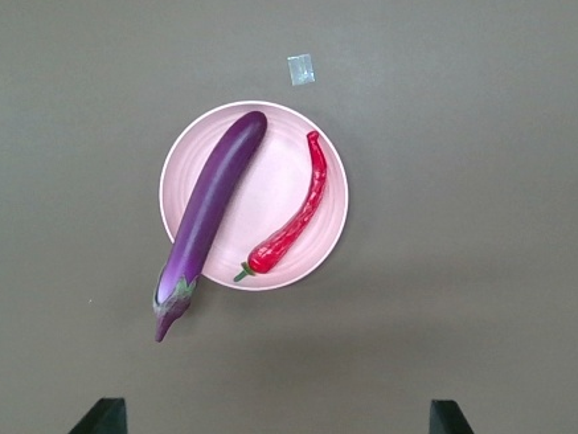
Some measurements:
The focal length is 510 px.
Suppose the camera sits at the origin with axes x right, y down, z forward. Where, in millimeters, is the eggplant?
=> (-103, -5, 514)
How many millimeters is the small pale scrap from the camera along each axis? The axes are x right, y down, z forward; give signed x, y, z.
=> (-11, -158, 543)
